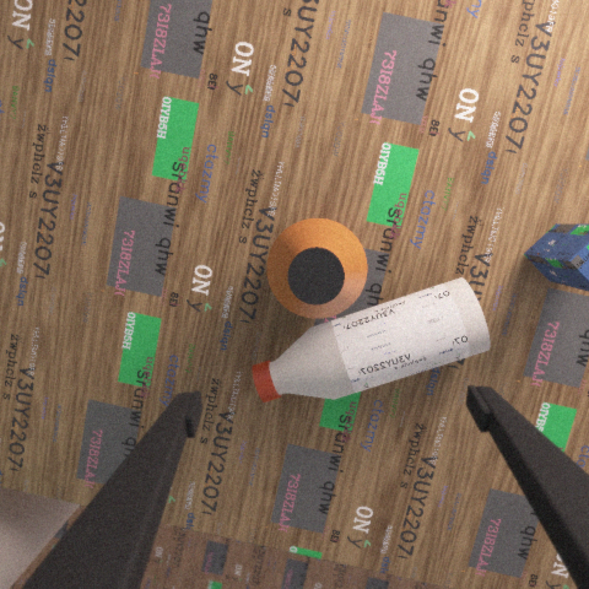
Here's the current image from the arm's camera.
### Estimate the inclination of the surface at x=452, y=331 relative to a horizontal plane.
0 deg

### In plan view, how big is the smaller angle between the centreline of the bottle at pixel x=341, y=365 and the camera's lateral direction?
19 deg

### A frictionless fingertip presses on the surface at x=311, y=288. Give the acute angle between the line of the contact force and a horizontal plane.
90 deg

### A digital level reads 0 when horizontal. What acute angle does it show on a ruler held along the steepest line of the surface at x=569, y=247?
90 deg

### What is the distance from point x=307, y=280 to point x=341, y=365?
11.2 cm

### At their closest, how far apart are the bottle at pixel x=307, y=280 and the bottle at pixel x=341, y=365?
1.6 cm

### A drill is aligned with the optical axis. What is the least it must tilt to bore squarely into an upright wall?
81 deg

